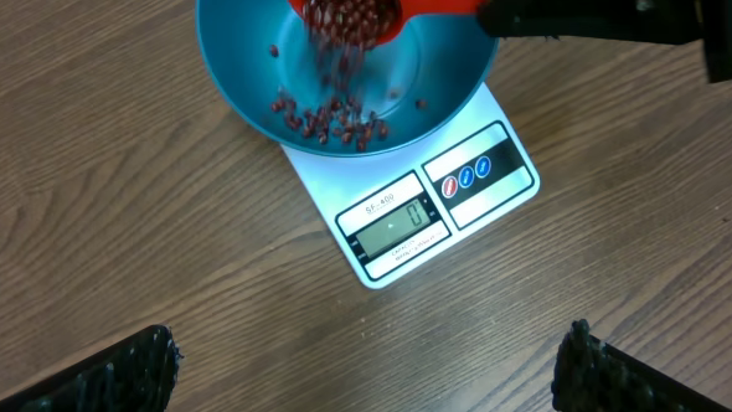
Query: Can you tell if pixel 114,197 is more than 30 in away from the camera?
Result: No
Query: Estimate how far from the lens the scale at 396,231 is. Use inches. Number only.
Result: 11.5
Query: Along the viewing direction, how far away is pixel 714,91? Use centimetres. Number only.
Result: 31.3
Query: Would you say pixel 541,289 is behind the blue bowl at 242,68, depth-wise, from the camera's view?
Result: Yes
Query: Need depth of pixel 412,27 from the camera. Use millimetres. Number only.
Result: 282
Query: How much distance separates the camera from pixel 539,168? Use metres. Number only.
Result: 0.310
